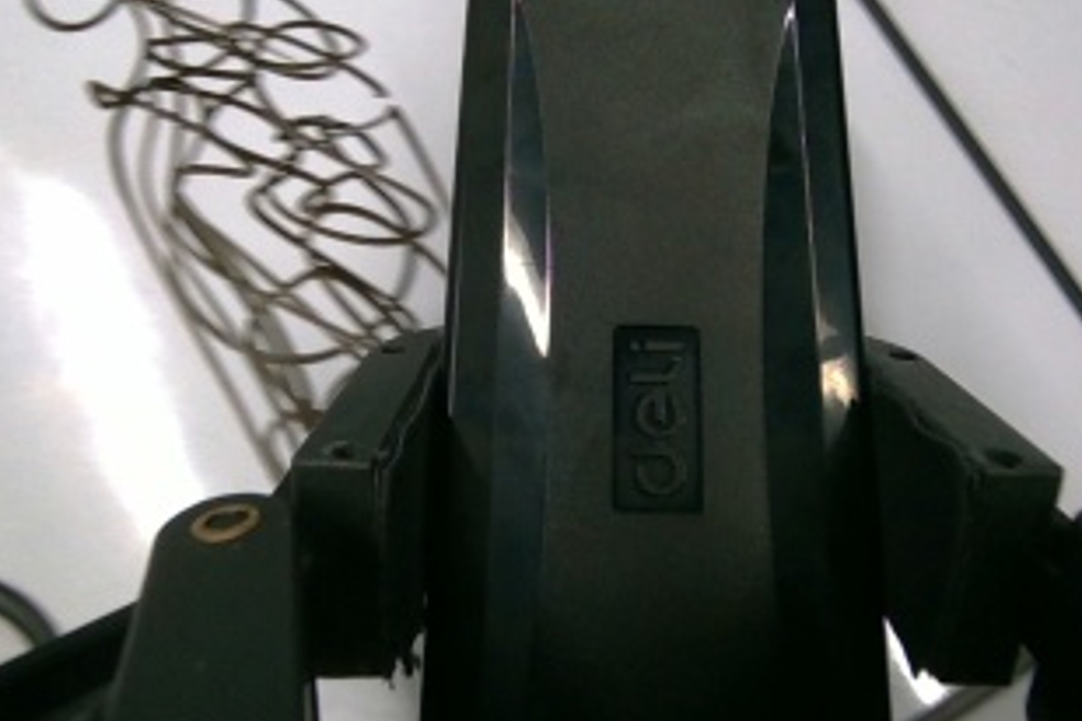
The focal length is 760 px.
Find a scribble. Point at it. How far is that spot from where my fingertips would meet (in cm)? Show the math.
Where the fingertips would meet: pixel (619, 373), depth ≈ 11.2 cm
Scribble: pixel (285, 197), depth ≈ 12.0 cm
Ahead = object depth − fingertip depth = 12.0 − 11.2 = 0.8 cm
Right of the fingertips ≈ -5.2 cm
Down from the fingertips ≈ -2.7 cm
Straight-line distance = √(ahead² + right² + down²) = √(0.8² + (-5.2)² + (-2.7)²) = 5.9 cm
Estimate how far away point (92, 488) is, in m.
0.107
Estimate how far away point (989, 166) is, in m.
0.129
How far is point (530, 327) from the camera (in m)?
0.077
